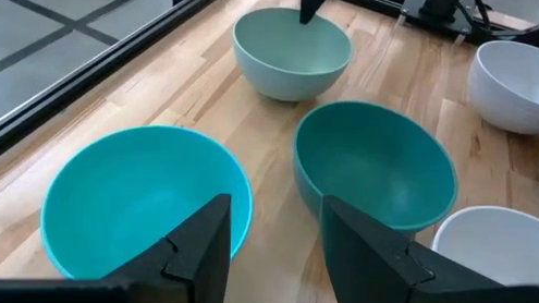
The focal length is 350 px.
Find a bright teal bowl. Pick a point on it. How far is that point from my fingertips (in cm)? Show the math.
Where the fingertips would meet: pixel (282, 213), depth: about 11.0 cm
Bright teal bowl: pixel (146, 213), depth: about 31.6 cm
Ahead = object depth - fingertip depth = 31.6 - 11.0 = 20.6 cm
Right of the fingertips: about -10.3 cm
Down from the fingertips: about 3.6 cm
Distance = sqrt(ahead^2 + right^2 + down^2) = sqrt(20.6^2 + (-10.3)^2 + 3.6^2) = 23.3 cm
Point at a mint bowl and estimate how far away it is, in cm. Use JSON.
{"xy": [291, 52], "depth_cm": 49.3}
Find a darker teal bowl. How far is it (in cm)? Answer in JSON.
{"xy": [375, 176], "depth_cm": 37.3}
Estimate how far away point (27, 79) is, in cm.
172.0
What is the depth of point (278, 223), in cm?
34.3
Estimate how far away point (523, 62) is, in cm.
49.6
